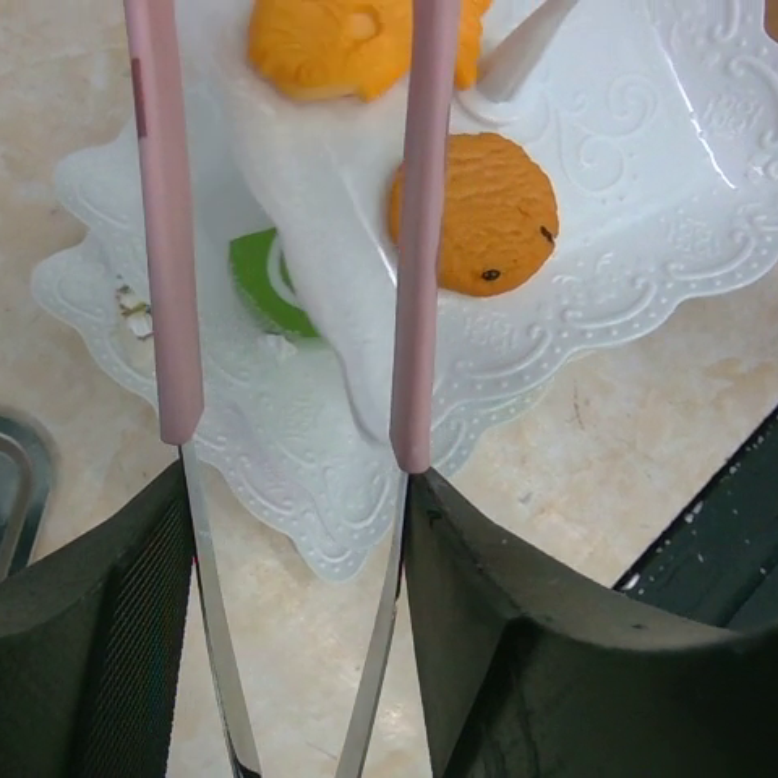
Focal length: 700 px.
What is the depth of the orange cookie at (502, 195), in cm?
17.7
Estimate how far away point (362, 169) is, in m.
0.171
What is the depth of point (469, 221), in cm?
17.0
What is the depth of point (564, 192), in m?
0.179
